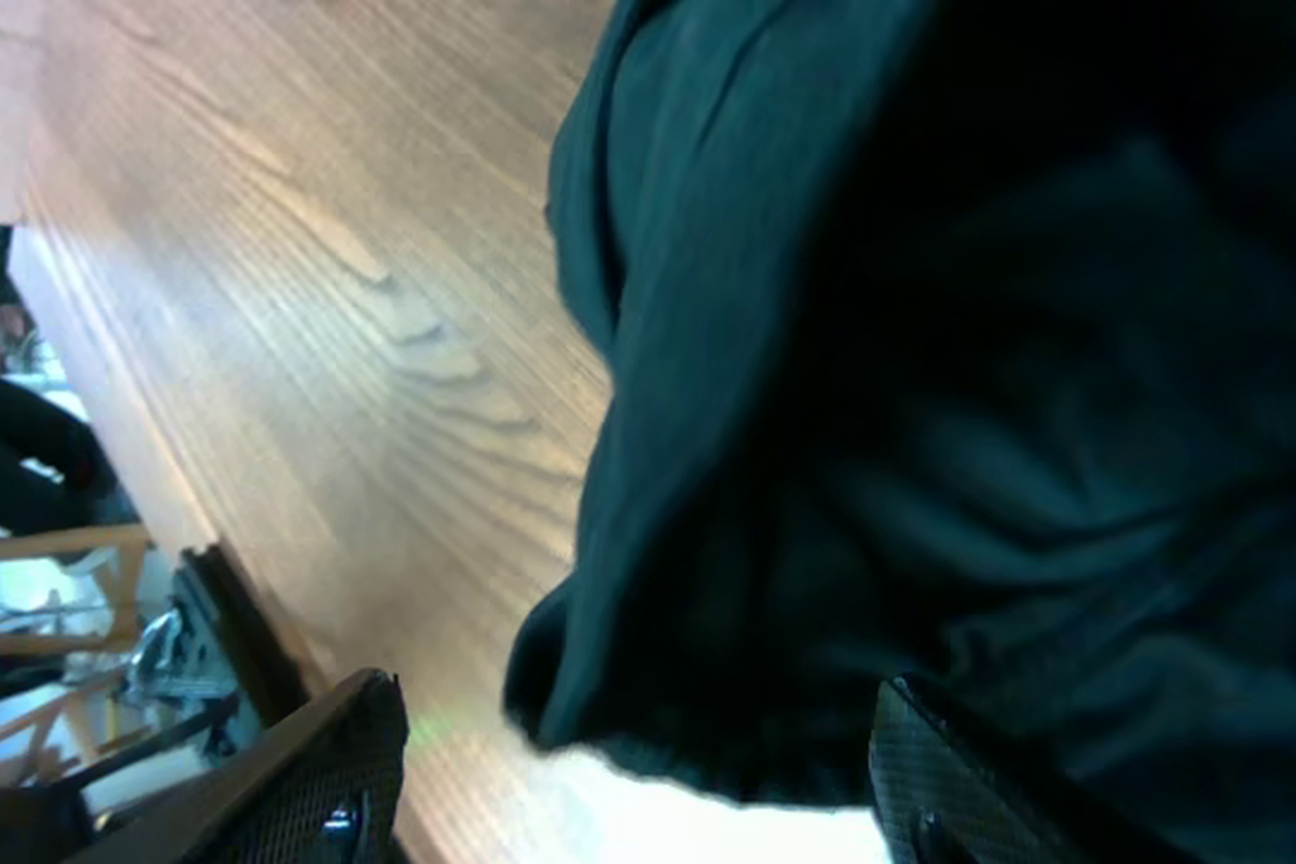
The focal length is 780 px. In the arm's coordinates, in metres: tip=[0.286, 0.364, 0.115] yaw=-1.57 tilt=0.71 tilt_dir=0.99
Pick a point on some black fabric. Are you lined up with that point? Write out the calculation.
Black fabric: at (987, 241)
Going straight down, the gripper lands at: (905, 556)
Gap right in the picture ≈ 0.014 m
Gap up in the picture ≈ 0.073 m
Picture right, in the arm's axes = (cos(yaw), sin(yaw)) = (cos(-1.57), sin(-1.57)) = (0.001, -1.000)
Picture up, in the arm's axes = (-sin(yaw), cos(yaw)) = (1.000, 0.001)
Move = gap right × picture right + gap up × picture up = 0.014 × (0.001, -1.000) + 0.073 × (1.000, 0.001) = (0.073, -0.014) m
Target = tip + move = (0.286, 0.364) + (0.073, -0.014) = (0.359, 0.350) m
Distance to move = √(0.073² + (-0.014)²) = 0.074 m
Lined up (within 0.02 m)? 0.074 ≥ 0.02, so no
